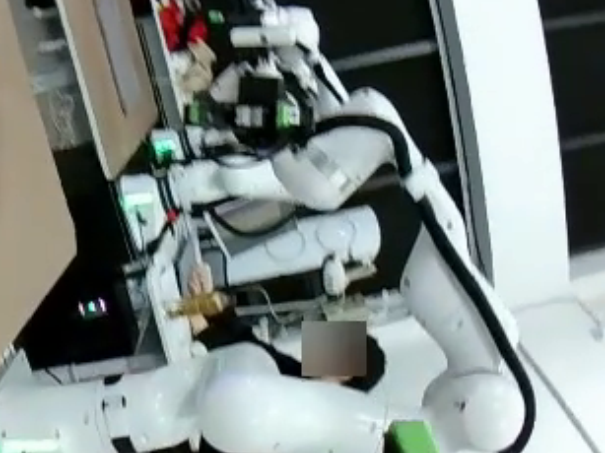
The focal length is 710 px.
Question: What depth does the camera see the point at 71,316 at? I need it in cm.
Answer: Roughly 225.0 cm

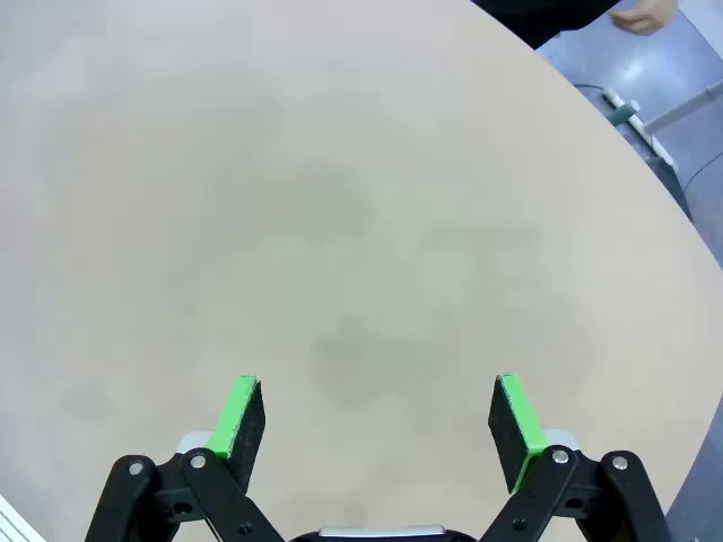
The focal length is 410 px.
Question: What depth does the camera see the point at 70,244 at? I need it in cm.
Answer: Roughly 23.4 cm

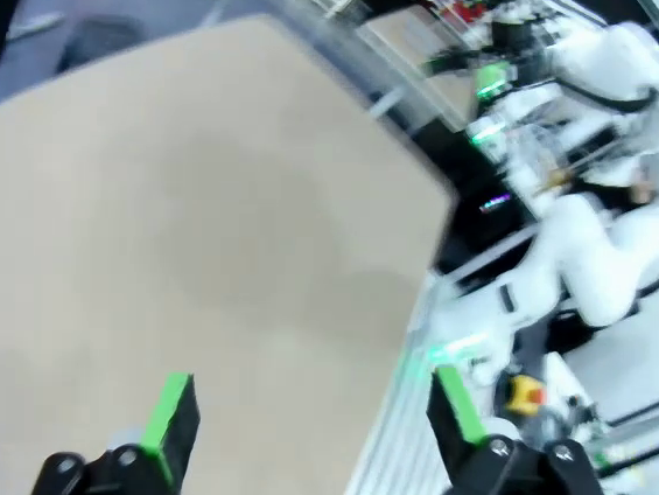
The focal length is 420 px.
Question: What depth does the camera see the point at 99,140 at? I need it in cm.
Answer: Roughly 43.4 cm

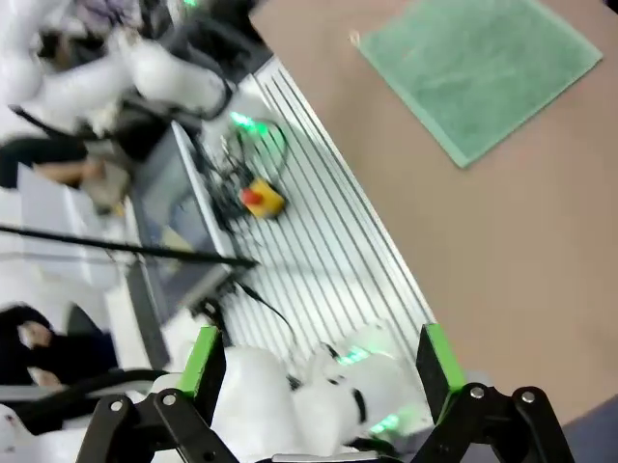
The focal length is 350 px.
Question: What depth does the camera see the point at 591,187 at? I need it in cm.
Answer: Roughly 37.1 cm

